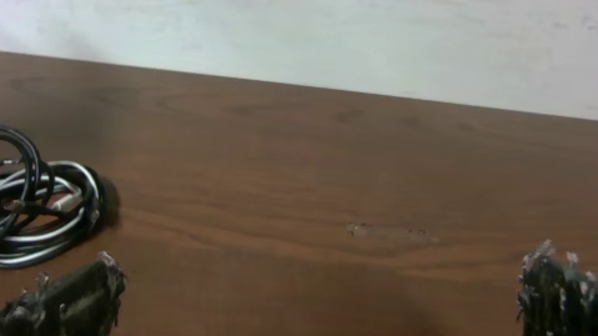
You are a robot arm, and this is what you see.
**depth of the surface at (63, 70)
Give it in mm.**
602 mm.

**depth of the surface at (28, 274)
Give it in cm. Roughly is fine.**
30 cm.

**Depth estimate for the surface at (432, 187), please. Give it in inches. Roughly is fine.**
16 in.

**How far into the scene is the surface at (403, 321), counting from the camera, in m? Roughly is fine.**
0.29 m.

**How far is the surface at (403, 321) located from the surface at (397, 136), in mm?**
270 mm.

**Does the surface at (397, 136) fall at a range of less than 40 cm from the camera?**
No.

